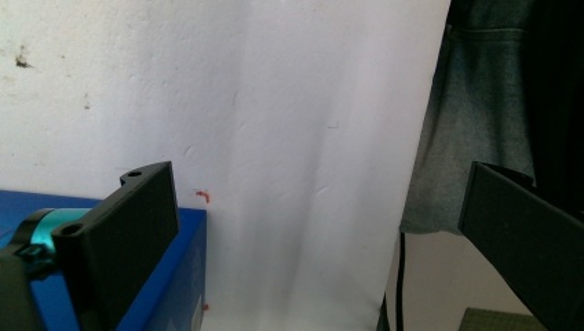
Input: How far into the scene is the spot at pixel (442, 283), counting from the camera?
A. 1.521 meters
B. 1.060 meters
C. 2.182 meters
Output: B.
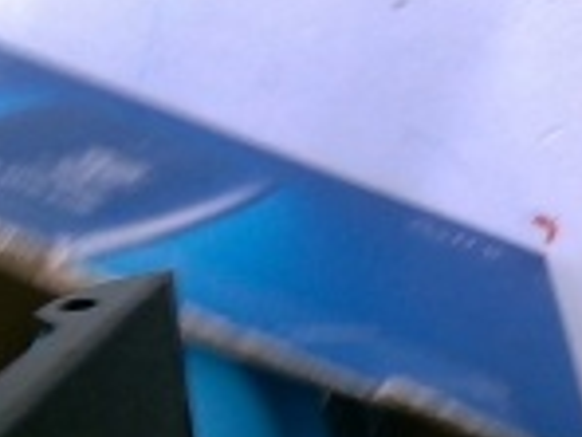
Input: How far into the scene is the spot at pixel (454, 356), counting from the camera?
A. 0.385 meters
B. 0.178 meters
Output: B.
